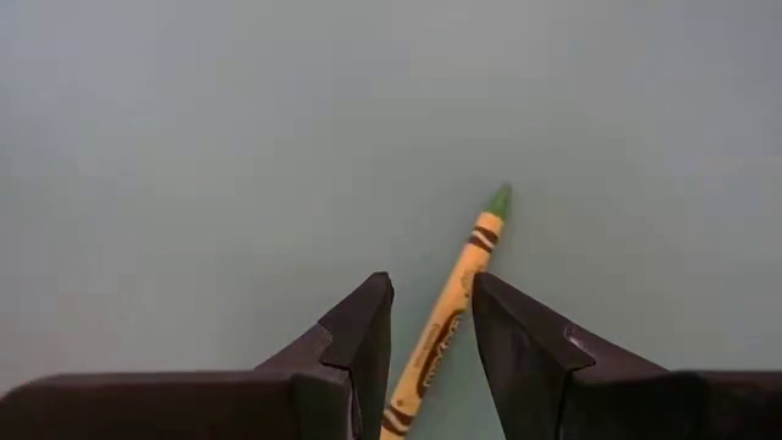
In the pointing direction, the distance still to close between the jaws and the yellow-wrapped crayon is 0.7 inches.
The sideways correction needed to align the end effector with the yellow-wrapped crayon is 0.3 inches right.
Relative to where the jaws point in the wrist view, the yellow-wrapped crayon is 0.6 inches down.
